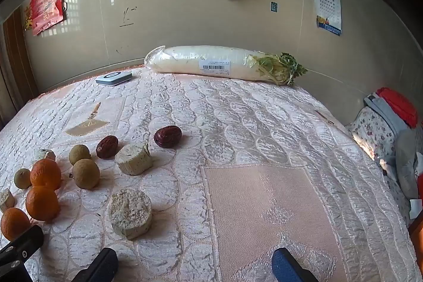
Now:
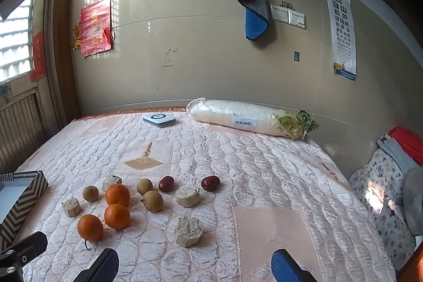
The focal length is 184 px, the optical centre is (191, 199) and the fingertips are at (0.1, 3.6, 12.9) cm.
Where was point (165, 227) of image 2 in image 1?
[102, 210]
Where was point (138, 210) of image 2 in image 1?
[71, 190]
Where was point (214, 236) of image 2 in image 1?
[174, 217]
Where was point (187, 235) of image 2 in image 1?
[124, 223]
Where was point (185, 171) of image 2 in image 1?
[135, 127]
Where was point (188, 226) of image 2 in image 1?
[127, 206]
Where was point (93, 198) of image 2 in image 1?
[25, 184]
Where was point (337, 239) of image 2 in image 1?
[354, 208]
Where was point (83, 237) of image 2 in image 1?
[9, 240]
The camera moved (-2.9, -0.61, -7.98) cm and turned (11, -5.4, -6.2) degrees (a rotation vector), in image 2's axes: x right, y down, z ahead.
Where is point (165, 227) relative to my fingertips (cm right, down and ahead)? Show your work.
Same point in image 1: (102, 210)
Lens distortion: too large to triangulate
Depth ≈ 21.6 cm
Right of the camera = (x − centre x) × depth ÷ focal length = (165 − 191) × 21.6 ÷ 184 = -3.1 cm
Down from the camera = (y − centre y) × depth ÷ focal length = (227 − 199) × 21.6 ÷ 184 = 3.3 cm
From the fingertips = (right, down, depth) − fingertips = (-3.1, 3.3, 21.6) − (0.1, 3.6, 12.9) = (-3.2, -0.3, 8.7) cm
Between the fingers? no
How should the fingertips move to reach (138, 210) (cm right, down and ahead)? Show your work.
Same point in image 1: (71, 190)
Lens distortion: too large to triangulate
Depth ≈ 23.5 cm
Right of the camera ≈ -7.0 cm
Down from the camera ≈ 1.6 cm
From the fingertips = (right, down, depth) − fingertips = (-7.0, 1.6, 23.5) − (0.1, 3.6, 12.9) = (-7.1, -2.0, 10.6) cm
Between the fingers? no
